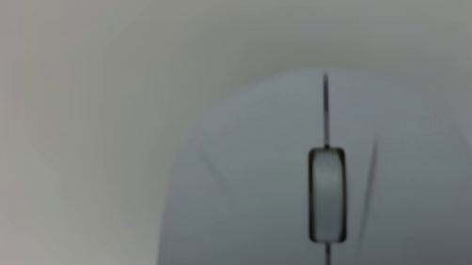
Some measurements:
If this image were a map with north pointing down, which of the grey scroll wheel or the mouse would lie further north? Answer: The mouse.
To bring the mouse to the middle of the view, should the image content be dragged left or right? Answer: Left.
